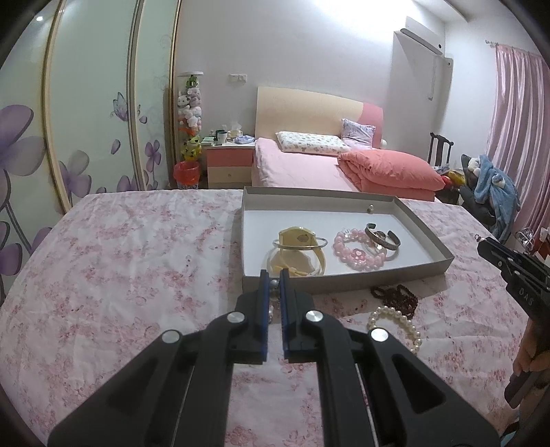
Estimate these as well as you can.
ok so the small stud at (370,207) and the pink floral cloth at (138,258), which one is further away from the camera in this shot
Use a full sentence.
Checking the small stud at (370,207) against the pink floral cloth at (138,258), the farther from the camera turns out to be the small stud.
ok so pixel (185,218) and pixel (211,285), which one is further away from the camera in this shot
Use a full sentence.
Checking pixel (185,218) against pixel (211,285), the farther from the camera turns out to be pixel (185,218).
ok so pixel (327,127) and pixel (373,200), which one is further away from the camera in this shot
Use a full sentence.
Checking pixel (327,127) against pixel (373,200), the farther from the camera turns out to be pixel (327,127).
ok so pixel (372,174) and pixel (277,47), which one is further away from the camera in this shot
Use a full sentence.
Checking pixel (372,174) against pixel (277,47), the farther from the camera turns out to be pixel (277,47).
Depth reading at pixel (286,141)? Use a full sentence.
In this image, the depth of pixel (286,141) is roughly 1.754 m.
What is the Euclidean distance between the small stud at (370,207) and the pink floral cloth at (138,258)? Use a full sentence.
The distance separating the small stud at (370,207) and the pink floral cloth at (138,258) is roughly 0.425 m.
